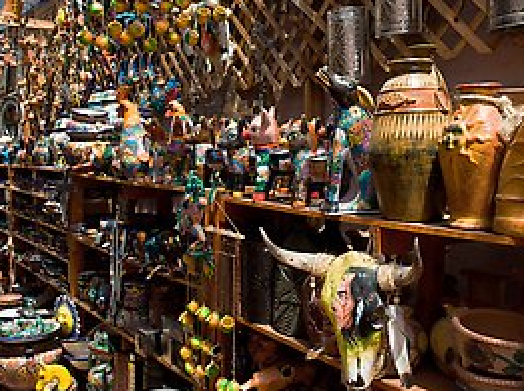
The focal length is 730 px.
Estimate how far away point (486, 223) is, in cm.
175.7
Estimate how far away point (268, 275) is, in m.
2.626
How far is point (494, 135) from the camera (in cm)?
173.1
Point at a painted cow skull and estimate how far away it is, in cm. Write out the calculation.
Position in the image: (364, 313)
Opposite edges: (262, 229), (406, 385)
Size in pixels = √((406 - 262)² + (385 - 229)²) = 212 px
Physical size ≈ 57.4 cm
Distance from the camera = focal length × physical size / size in pixels = 730 × 57.4 / 212 = 197.7 cm
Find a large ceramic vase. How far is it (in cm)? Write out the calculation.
Position in the image: (410, 141)
Opposite edges: (406, 221), (412, 57)
Size in pixels = √((412 - 406)² + (221 - 57)²) = 164 px
Physical size ≈ 42.9 cm
Distance from the camera = focal length × physical size / size in pixels = 730 × 42.9 / 164 = 191.0 cm
